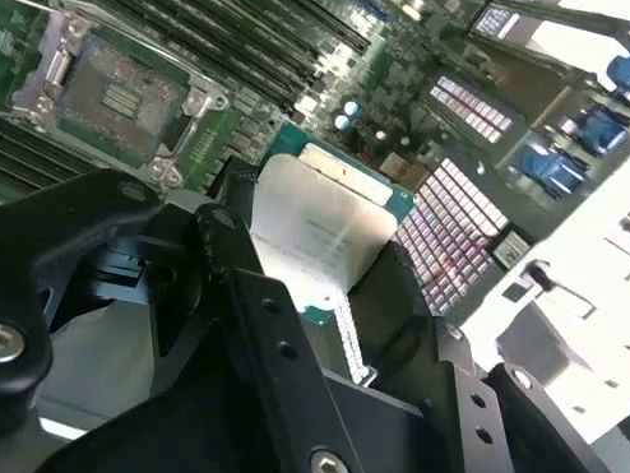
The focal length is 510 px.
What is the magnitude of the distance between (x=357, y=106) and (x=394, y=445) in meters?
0.240

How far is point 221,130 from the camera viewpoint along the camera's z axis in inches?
11.77

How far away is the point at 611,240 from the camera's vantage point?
39.5cm

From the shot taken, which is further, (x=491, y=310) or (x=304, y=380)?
(x=491, y=310)

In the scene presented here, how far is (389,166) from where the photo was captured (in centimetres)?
30.9

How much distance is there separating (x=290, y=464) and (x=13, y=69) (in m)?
0.285

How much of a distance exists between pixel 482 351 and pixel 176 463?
165 mm

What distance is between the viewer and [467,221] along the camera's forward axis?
24.4cm

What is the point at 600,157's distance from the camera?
196 millimetres

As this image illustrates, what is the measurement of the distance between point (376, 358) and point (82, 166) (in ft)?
0.773

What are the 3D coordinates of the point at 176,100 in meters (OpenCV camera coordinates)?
(-0.079, -0.077, 0.283)

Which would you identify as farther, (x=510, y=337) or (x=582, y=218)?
(x=510, y=337)

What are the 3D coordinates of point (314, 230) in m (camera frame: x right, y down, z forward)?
(0.000, -0.002, 0.150)

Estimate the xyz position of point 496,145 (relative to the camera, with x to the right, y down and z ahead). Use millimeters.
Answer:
(76, -38, 219)

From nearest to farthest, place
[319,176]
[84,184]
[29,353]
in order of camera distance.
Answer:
[29,353] → [84,184] → [319,176]

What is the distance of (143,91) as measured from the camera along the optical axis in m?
0.278

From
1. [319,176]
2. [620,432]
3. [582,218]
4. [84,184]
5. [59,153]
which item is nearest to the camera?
[84,184]

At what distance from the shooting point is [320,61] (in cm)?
28.6

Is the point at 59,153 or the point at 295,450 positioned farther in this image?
the point at 59,153

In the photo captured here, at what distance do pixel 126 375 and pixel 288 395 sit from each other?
204mm

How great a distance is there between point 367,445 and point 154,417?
3.4cm

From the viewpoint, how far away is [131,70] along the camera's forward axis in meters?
0.272

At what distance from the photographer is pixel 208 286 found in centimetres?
9.6
